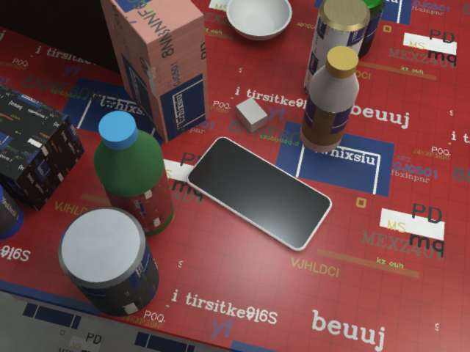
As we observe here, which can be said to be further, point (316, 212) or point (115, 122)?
point (316, 212)

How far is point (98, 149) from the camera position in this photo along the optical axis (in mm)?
463

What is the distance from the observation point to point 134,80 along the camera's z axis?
0.59m

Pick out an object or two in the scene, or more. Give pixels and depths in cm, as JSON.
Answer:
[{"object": "bottle", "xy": [330, 100], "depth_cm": 53.4}, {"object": "box", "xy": [161, 60], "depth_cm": 50.3}]

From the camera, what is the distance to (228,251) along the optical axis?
562mm

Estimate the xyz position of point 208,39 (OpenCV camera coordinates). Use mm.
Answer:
(-36, -182, 700)

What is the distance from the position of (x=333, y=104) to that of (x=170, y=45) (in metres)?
0.17

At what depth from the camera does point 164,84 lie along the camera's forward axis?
535 millimetres

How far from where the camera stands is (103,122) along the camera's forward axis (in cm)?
43.3

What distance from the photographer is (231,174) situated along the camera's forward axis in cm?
59.6

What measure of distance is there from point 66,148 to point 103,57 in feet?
0.45

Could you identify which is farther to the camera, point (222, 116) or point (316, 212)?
point (222, 116)

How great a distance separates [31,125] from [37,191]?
6.9cm

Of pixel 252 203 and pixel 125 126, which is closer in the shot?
pixel 125 126

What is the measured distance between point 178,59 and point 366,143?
0.25 m

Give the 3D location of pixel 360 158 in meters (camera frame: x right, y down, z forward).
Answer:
(0.147, -0.021, 0.618)

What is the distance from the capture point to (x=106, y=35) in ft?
1.92

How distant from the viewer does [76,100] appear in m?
0.65
